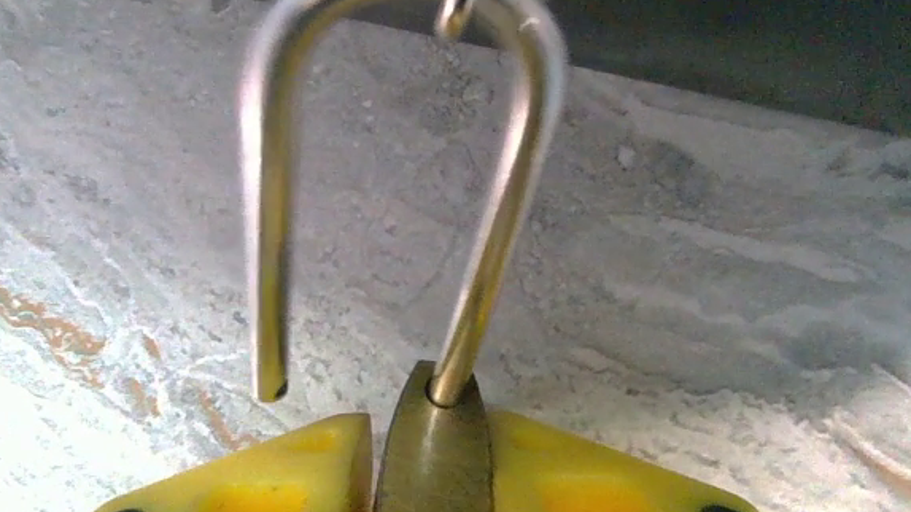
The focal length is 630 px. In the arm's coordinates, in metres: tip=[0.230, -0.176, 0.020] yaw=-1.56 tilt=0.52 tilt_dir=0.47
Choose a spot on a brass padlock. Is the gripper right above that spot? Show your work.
Brass padlock: pixel (434, 495)
Where the gripper would land: (418, 444)
Offset right in the picture ~ 0.006 m
Offset up in the picture ~ 0.001 m
Picture right, in the arm's axes = (cos(yaw), sin(yaw)) = (cos(-1.56), sin(-1.56)) = (0.011, -1.000)
Picture up, in the arm's axes = (-sin(yaw), cos(yaw)) = (1.000, 0.011)
Move = offset right * picture right + offset up * picture up = 0.006 * (0.011, -1.000) + 0.001 * (1.000, 0.011) = (0.001, -0.006) m
New position = tip + move = (0.230, -0.176) + (0.001, -0.006) = (0.231, -0.182) m
Distance to move = sqrt(0.001**2 + (-0.006)**2) = 0.006 m
Lined up (within 0.02 m)? 0.006 < 0.02, so yes
